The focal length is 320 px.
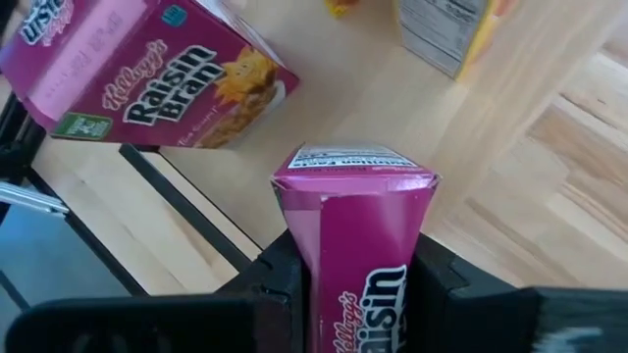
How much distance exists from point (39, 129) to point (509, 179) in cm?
65.7

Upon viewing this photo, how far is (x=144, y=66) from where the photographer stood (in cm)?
11.7

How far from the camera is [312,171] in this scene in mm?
79

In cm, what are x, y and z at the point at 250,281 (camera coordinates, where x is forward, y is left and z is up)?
(6.4, 1.4, -2.1)

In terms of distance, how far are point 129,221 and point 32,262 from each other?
1983mm

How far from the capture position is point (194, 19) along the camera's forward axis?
114 mm

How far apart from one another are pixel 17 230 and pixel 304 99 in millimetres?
2436

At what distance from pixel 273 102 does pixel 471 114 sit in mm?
122

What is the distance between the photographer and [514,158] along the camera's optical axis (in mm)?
307

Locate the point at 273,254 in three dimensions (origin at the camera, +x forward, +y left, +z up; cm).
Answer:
(7.7, 1.1, -1.8)

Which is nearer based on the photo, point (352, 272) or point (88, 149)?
point (352, 272)

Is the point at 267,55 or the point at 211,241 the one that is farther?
the point at 211,241

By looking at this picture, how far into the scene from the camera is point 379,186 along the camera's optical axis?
2.70 inches

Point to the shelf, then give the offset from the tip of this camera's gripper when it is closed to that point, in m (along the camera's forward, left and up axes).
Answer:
(392, 97), offset (0.087, -0.035, 0.068)

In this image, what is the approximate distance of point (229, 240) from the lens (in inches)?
7.79

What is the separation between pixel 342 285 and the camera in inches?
2.82

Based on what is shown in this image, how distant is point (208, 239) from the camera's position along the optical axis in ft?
0.658

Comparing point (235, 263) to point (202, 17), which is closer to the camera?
point (202, 17)

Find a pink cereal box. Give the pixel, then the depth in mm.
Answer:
(358, 235), 70 mm
